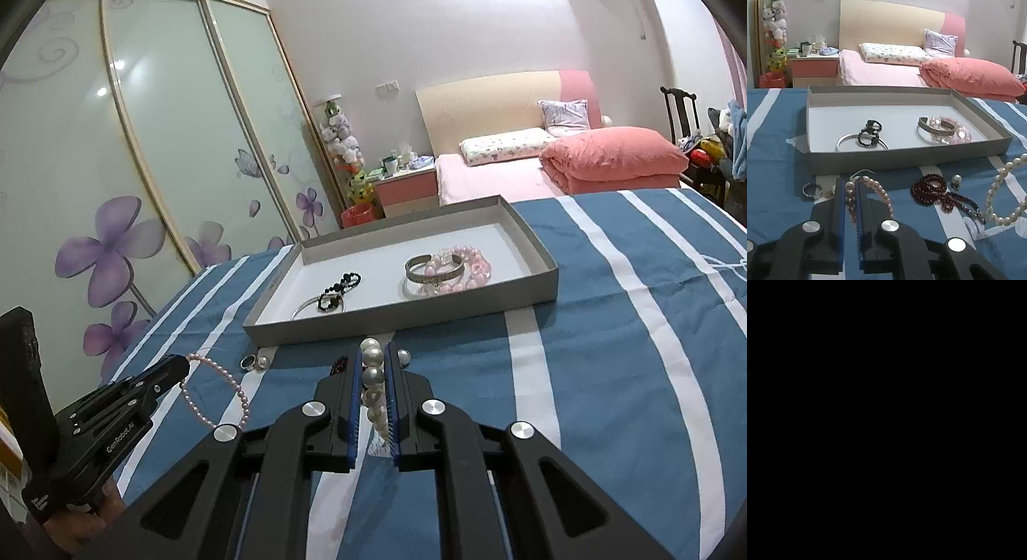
[request] In terms of depth, which comes first from the camera: the silver cuff at (937, 125) or the loose pearl bead at (957, 179)?
[reply] Checking the silver cuff at (937, 125) against the loose pearl bead at (957, 179), the one with less depth is the loose pearl bead.
[request] Determine the distance from the silver cuff at (937, 125) to the grey cardboard tray at (906, 157).
[reply] The distance of the silver cuff at (937, 125) from the grey cardboard tray at (906, 157) is about 4.9 inches.
[request] I'd like to know how much farther the spot at (855, 24) is than the grey cardboard tray at (906, 157) from where the camera is.
[reply] Compared with the grey cardboard tray at (906, 157), the spot at (855, 24) is farther from the lens by 67.1 inches.
[request] What's the extra depth of the spot at (916, 33) beyond the spot at (803, 51)?
[reply] Along the optical axis, the spot at (916, 33) is offset behind the spot at (803, 51) by 12.5 inches.
[request] Straight-line distance, the spot at (905, 19) to the loose pearl bead at (957, 179)?
[reply] A straight line from the spot at (905, 19) to the loose pearl bead at (957, 179) would be 88.0 inches long.
[request] How far is the spot at (869, 139) from where the picture was taken?
[reply] Seen from the camera, the spot at (869, 139) lies at a depth of 12.5 inches.
